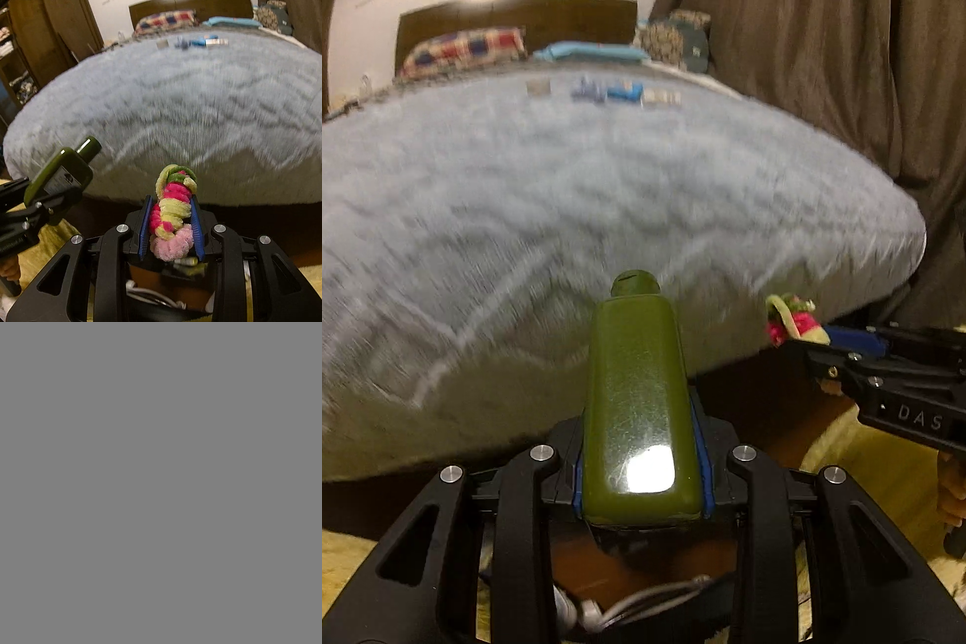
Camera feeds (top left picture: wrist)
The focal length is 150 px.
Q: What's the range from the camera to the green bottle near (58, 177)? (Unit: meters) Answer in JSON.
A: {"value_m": 0.122}
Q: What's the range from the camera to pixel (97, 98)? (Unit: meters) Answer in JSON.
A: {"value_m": 0.215}
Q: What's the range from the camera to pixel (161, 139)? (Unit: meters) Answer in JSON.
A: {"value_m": 0.165}
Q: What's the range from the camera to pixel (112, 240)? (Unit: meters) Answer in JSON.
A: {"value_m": 0.067}
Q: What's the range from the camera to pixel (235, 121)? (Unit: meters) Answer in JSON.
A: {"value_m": 0.138}
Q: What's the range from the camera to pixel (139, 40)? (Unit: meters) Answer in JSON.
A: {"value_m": 0.954}
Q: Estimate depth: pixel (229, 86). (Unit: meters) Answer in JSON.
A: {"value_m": 0.145}
